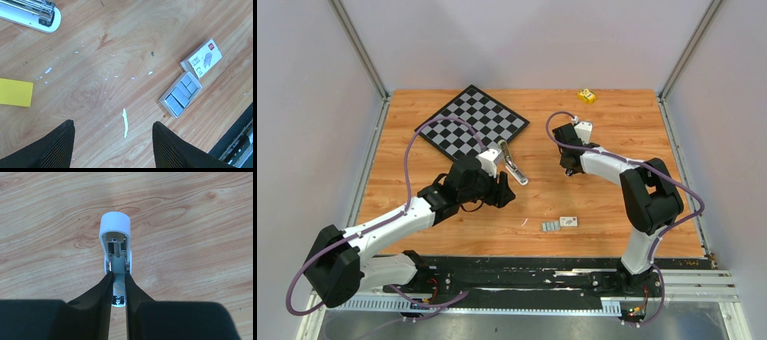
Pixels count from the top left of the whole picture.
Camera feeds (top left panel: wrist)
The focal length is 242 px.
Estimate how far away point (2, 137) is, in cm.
23.8
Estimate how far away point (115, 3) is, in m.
0.297
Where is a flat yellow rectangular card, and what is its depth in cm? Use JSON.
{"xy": [4, 91], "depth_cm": 23.1}
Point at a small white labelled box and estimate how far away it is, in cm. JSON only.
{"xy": [203, 58], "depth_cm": 31.8}
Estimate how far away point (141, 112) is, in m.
0.297
